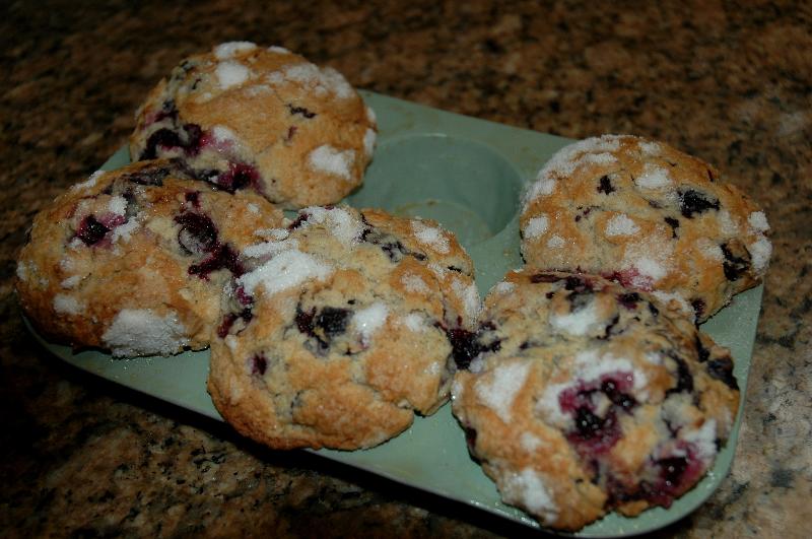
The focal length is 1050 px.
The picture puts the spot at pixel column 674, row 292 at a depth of 0.404 meters.
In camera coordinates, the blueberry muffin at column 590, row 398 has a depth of 0.362 meters.
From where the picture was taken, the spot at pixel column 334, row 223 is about 0.420 meters away.
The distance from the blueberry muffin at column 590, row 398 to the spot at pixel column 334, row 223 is 0.126 meters.
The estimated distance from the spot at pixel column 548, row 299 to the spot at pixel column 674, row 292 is 0.052 meters.
